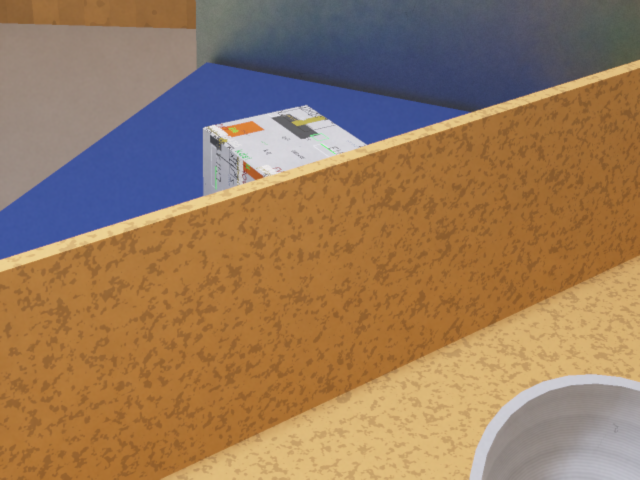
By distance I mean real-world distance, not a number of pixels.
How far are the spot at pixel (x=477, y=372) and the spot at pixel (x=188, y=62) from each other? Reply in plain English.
I'd say 288 centimeters.

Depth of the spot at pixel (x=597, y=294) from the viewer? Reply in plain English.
59 centimeters.

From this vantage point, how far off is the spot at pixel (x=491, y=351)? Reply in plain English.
Close to 54 centimeters.

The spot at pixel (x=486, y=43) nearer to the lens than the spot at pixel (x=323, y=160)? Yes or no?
No

